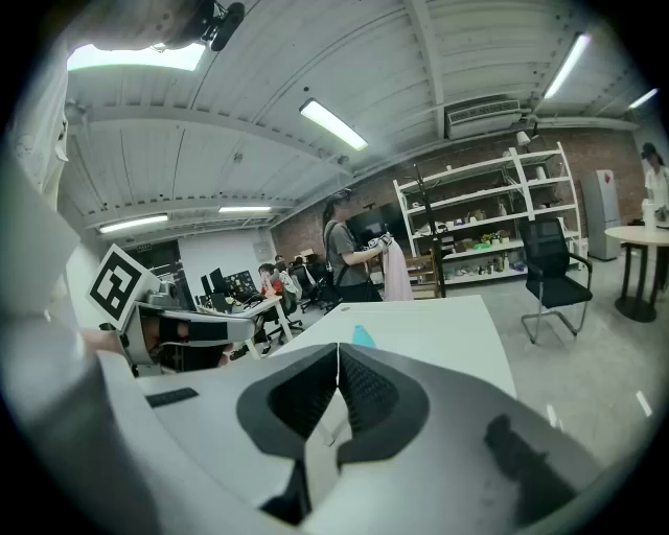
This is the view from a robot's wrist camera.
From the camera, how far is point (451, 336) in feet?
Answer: The camera is 1.4 feet from point (451, 336).
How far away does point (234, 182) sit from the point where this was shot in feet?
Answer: 9.2 feet.
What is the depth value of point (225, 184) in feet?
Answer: Somewhere near 8.9 feet.
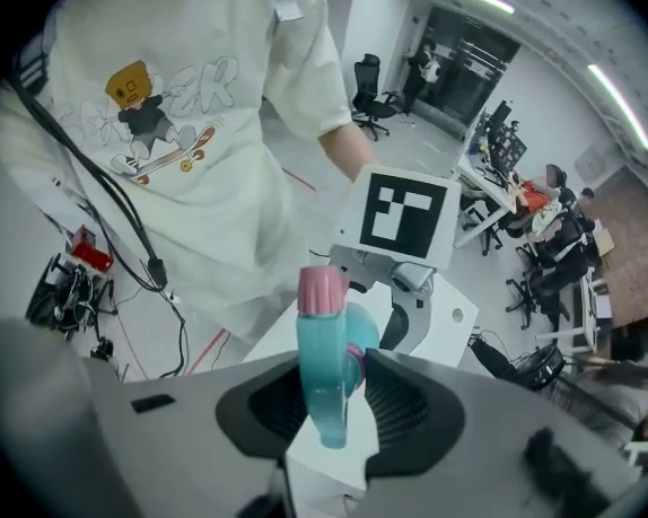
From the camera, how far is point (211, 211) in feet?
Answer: The camera is 0.7 feet from point (211, 211).
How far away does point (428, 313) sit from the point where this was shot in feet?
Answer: 0.5 feet.
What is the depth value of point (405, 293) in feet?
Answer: Somewhere near 0.5 feet.
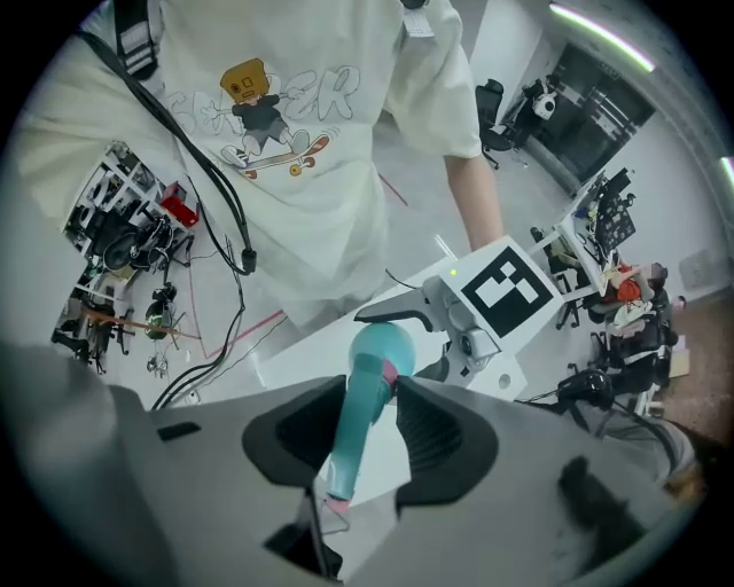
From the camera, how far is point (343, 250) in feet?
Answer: The camera is 1.0 feet from point (343, 250).
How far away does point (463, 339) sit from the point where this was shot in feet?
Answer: 0.5 feet.
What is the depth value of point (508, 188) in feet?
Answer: Somewhere near 6.5 feet.
